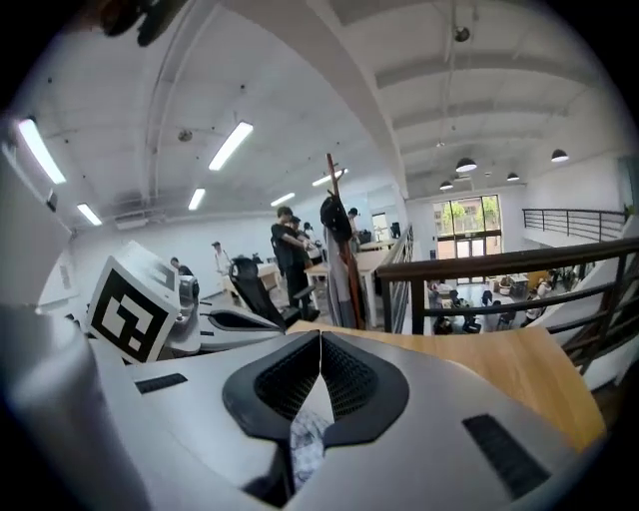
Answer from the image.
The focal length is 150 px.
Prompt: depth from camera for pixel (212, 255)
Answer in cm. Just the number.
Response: 401.1

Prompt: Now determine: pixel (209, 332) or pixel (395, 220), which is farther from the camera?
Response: pixel (395, 220)

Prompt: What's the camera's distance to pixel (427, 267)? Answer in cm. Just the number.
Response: 47.0

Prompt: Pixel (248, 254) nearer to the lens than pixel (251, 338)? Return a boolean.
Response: False

